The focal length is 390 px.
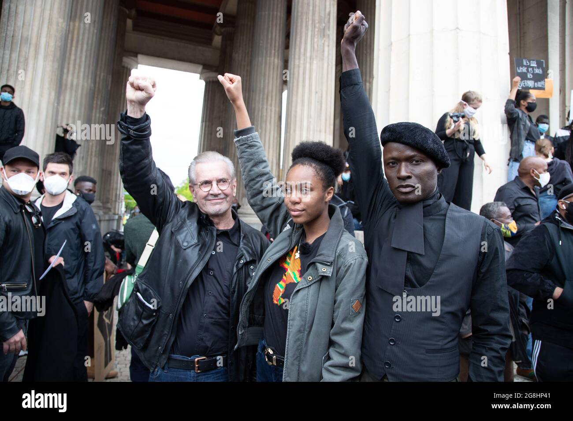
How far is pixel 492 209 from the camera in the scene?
4195 mm

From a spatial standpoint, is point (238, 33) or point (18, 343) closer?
point (18, 343)

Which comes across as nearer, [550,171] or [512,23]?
[550,171]

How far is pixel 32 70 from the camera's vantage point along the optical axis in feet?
26.7

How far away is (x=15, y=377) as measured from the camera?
185 inches

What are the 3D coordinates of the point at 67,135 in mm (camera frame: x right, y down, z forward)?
(-5198, -1771, 9250)

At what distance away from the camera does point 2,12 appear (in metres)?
8.25

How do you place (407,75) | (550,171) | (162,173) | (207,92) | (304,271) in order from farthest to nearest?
(207,92) > (550,171) > (407,75) > (162,173) > (304,271)

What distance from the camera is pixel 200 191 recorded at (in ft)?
8.36

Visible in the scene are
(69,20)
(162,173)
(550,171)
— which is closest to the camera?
(162,173)

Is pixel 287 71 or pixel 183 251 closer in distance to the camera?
pixel 183 251

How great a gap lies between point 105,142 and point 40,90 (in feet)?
27.6

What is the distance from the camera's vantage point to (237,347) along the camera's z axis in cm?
239

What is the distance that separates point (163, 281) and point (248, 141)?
108 centimetres

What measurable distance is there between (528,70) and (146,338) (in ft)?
24.8

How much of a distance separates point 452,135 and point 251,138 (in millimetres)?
2500

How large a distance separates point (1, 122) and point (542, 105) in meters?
14.8

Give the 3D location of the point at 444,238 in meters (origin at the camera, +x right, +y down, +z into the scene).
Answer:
(0.78, 0.14, 1.92)

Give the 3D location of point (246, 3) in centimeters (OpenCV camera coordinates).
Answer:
(-166, -863, 1627)

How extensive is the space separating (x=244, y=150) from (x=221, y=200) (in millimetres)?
405

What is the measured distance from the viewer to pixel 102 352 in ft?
16.4

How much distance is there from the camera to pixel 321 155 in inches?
92.1

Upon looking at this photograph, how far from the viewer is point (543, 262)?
3.05 m
